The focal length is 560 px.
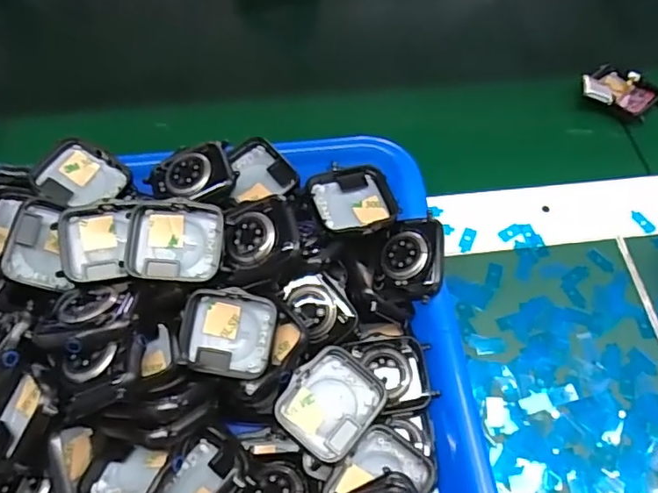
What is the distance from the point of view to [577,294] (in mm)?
306

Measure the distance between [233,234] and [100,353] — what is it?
7.6 cm

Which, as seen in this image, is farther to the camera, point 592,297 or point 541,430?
point 592,297

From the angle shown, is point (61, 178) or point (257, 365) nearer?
point (257, 365)

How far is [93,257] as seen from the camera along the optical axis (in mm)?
269

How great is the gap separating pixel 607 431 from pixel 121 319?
23.3 centimetres

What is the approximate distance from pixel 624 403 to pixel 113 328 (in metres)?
0.244

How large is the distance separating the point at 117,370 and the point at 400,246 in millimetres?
141

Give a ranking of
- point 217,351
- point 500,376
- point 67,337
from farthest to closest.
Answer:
1. point 500,376
2. point 217,351
3. point 67,337

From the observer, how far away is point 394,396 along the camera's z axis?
0.252 m

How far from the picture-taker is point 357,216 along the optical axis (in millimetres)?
294

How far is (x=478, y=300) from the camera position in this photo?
1.001ft

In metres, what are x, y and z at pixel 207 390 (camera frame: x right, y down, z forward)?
(-0.052, 0.063, 0.246)

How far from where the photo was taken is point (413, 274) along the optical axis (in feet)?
0.901

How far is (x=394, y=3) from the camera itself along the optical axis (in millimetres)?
2579

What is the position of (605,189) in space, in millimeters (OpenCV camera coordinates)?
(172, -36, 342)

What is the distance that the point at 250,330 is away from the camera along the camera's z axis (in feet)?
0.850

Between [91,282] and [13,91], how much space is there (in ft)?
6.042

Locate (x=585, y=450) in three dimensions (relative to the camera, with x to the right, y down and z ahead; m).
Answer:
(0.123, 0.098, 0.266)

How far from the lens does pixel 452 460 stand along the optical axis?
0.825ft

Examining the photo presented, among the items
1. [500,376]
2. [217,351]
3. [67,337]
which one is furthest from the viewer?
[500,376]

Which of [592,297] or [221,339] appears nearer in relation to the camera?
[221,339]

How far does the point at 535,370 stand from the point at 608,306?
0.058 m
